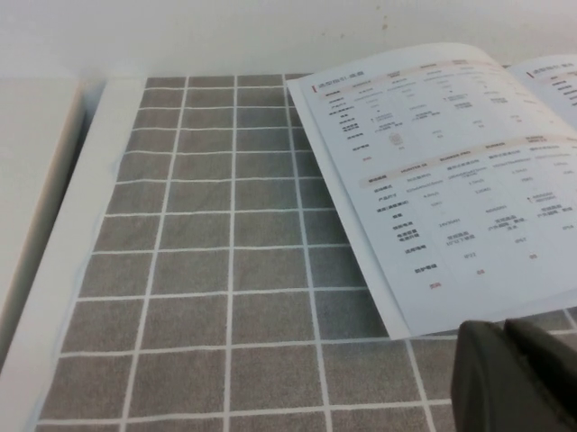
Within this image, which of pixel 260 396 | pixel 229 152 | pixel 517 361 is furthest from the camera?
pixel 229 152

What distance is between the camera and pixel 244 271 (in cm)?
35.3

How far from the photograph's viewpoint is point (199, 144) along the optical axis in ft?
1.555

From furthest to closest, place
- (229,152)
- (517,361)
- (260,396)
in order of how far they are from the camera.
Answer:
(229,152)
(260,396)
(517,361)

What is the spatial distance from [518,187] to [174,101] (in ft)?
1.094

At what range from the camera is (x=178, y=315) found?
12.73 inches

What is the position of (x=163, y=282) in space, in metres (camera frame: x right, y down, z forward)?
(-0.077, 0.037, 0.344)

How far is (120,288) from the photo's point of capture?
340mm

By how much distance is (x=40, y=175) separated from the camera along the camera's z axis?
440 mm

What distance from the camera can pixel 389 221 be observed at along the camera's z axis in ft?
1.142

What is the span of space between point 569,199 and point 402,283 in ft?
0.391

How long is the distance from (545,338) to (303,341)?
0.217 meters

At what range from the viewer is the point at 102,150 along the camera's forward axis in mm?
465

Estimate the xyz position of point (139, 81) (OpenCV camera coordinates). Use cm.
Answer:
(-15.2, -14.8, 57.0)

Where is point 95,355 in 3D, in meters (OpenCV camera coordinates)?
(-0.104, 0.073, 0.301)

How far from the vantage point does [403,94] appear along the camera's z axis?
448 millimetres

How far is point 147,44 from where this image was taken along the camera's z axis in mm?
553

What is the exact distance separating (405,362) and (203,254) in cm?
14.8

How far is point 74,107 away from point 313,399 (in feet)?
1.299

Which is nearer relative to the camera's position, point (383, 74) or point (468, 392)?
point (468, 392)

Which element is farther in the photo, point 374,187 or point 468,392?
point 374,187

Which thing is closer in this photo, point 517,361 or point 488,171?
point 517,361

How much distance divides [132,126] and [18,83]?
0.161 metres
